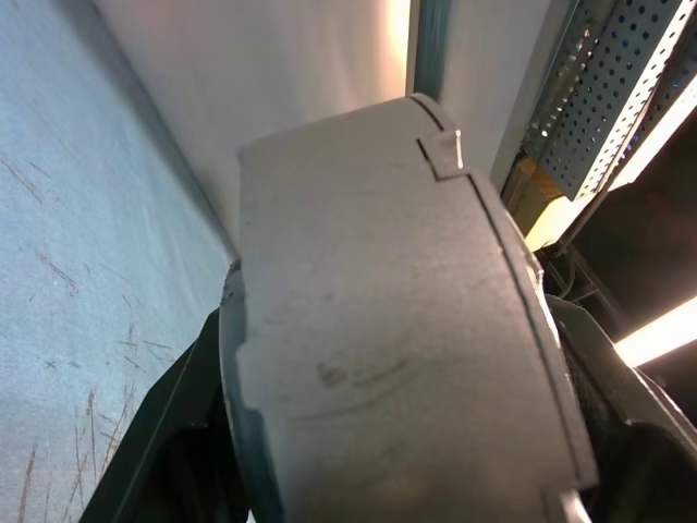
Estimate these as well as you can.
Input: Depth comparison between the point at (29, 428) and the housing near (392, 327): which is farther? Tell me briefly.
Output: Probably the point at (29, 428).
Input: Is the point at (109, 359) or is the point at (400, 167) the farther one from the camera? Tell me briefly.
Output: It's the point at (109, 359).
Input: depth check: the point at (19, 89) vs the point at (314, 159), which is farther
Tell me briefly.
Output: That would be the point at (19, 89).
